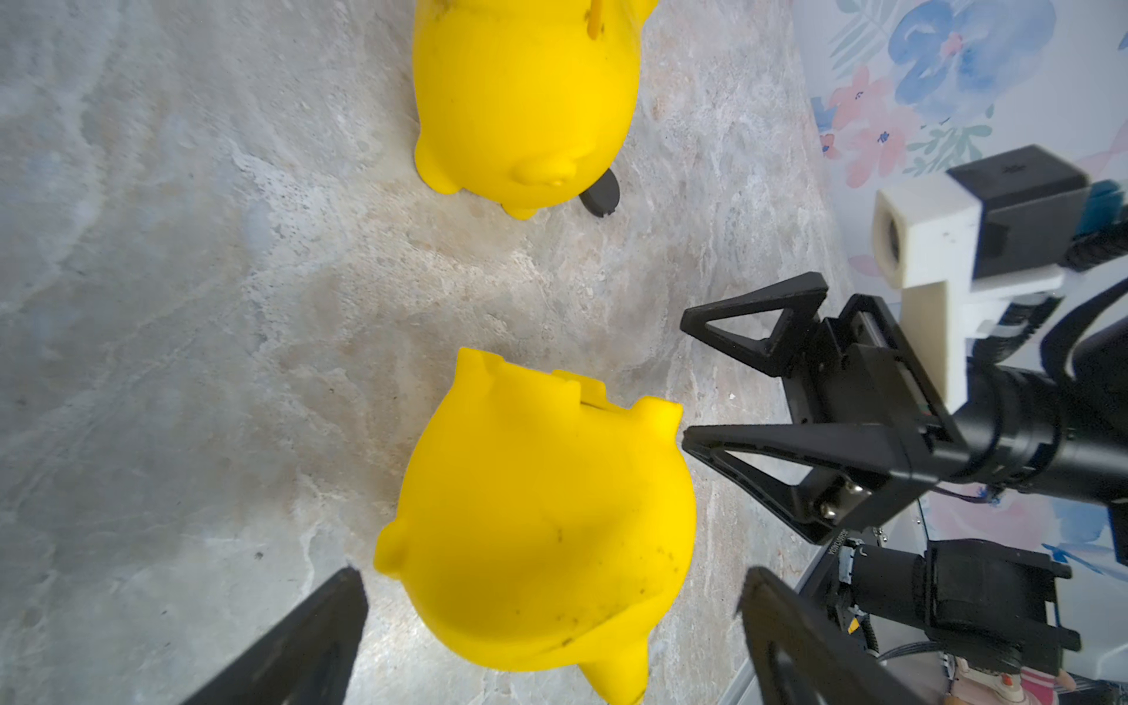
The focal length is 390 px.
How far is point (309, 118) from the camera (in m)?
0.172
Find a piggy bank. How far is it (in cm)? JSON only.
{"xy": [526, 71], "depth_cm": 14.0}
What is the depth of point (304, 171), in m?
0.169
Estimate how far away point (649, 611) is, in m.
0.116
